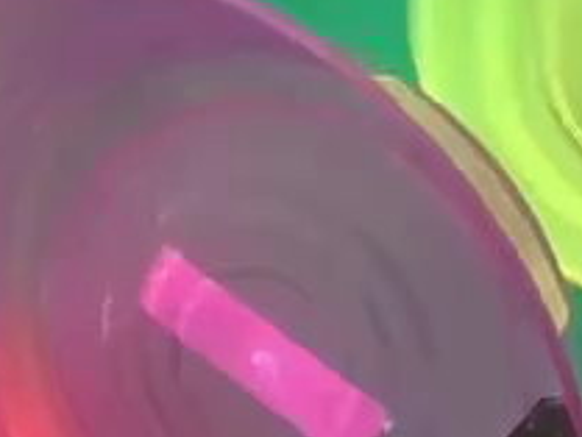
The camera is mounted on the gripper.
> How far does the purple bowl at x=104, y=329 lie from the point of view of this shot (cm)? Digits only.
14.9
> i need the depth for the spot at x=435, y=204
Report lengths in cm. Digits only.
12.0
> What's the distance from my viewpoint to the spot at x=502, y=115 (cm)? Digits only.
22.9
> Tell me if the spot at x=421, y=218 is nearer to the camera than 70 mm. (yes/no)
no
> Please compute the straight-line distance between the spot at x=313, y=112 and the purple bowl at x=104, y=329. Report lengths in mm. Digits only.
51
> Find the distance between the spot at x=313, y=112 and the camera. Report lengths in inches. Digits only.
4.9
